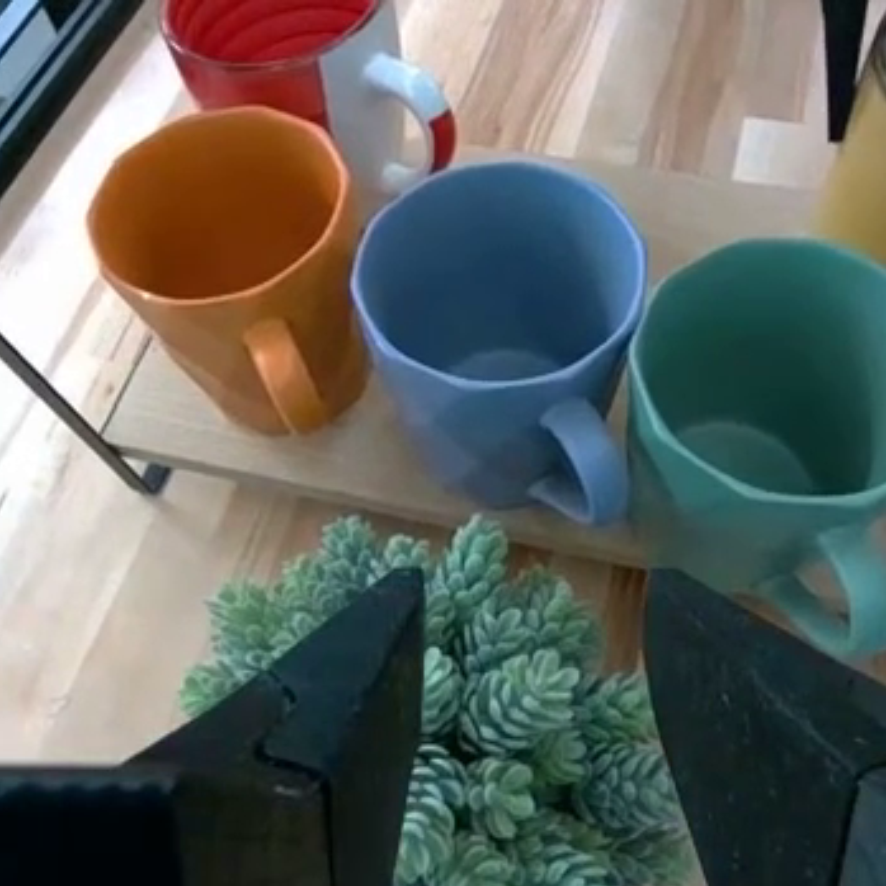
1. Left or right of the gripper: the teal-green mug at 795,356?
That's right.
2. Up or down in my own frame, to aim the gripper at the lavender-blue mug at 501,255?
The gripper should go up.
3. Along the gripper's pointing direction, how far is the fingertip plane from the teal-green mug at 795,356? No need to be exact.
18 cm forward.
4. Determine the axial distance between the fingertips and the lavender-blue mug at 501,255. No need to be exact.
Still 20 cm.
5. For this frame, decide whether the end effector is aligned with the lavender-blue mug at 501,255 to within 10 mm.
No.
